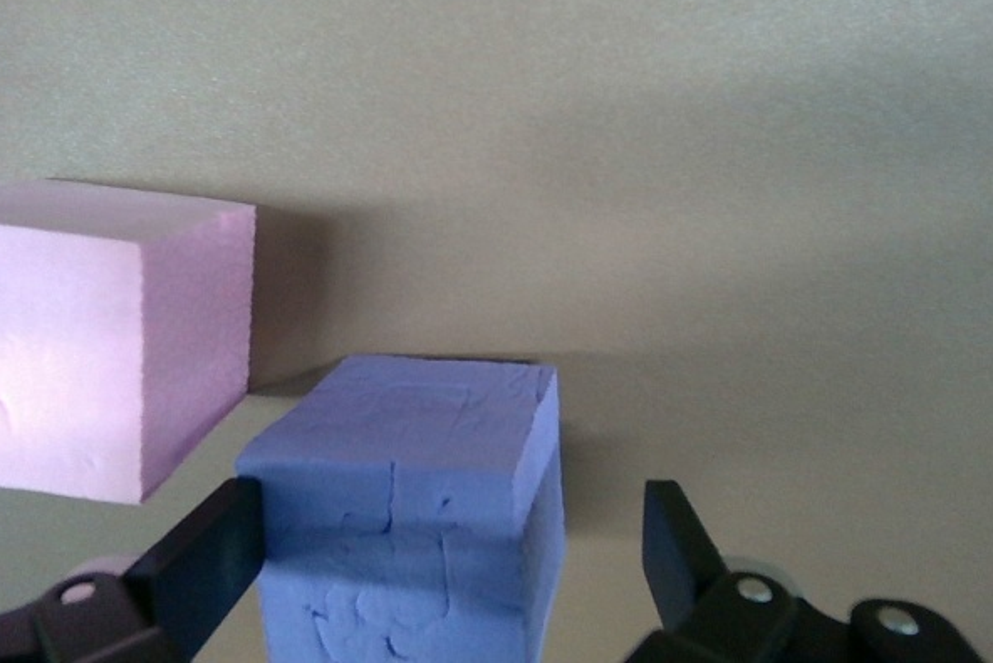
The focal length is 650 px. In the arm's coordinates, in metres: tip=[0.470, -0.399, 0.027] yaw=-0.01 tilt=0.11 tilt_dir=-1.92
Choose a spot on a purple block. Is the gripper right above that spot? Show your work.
Purple block: pixel (406, 512)
Spot straight below the gripper: (454, 513)
Error right in the picture ≈ -0.007 m
Error up in the picture ≈ 0.015 m
Picture right, in the arm's axes = (cos(yaw), sin(yaw)) = (cos(-0.01), sin(-0.01)) = (1.000, -0.010)
Picture up, in the arm's axes = (-sin(yaw), cos(yaw)) = (0.010, 1.000)
Move = error right × picture right + error up × picture up = -0.007 × (1.000, -0.010) + 0.015 × (0.010, 1.000) = (-0.007, 0.015) m
Target = tip + move = (0.470, -0.399) + (-0.007, 0.015) = (0.463, -0.384) m
Distance to move = √((-0.007)² + 0.015²) = 0.017 m
Lined up (within 0.02 m)? 0.017 < 0.02, so yes
